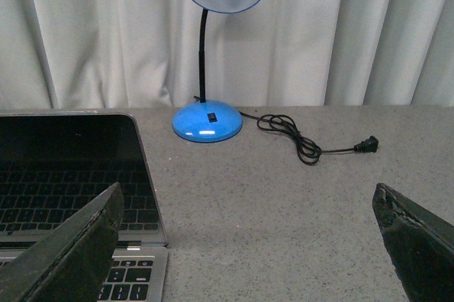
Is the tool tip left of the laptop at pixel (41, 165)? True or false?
False.

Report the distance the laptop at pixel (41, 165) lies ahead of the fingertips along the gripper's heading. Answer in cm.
12.5

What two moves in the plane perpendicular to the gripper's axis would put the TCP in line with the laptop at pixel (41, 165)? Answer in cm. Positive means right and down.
-15.6, 8.8

